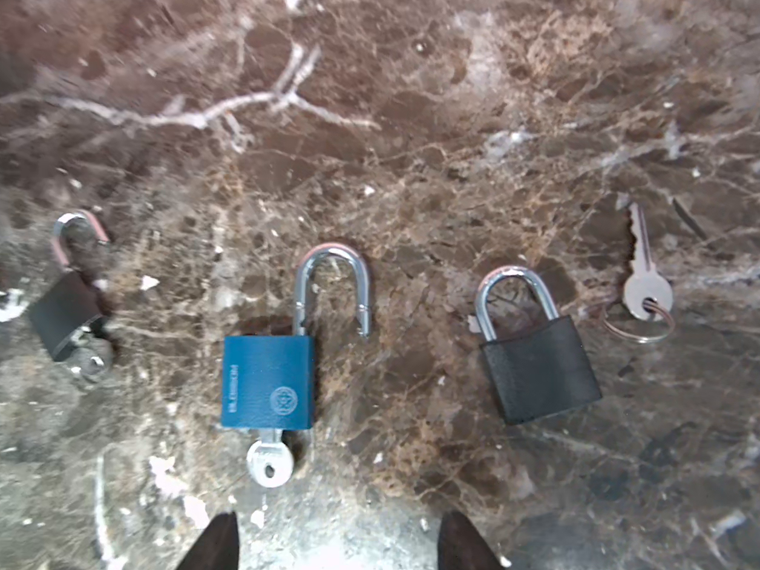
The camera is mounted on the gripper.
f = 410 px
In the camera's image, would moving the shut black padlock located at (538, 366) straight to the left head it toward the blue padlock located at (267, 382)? yes
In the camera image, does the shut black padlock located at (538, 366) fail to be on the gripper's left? yes
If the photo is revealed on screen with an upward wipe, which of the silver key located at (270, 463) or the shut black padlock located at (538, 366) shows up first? the silver key
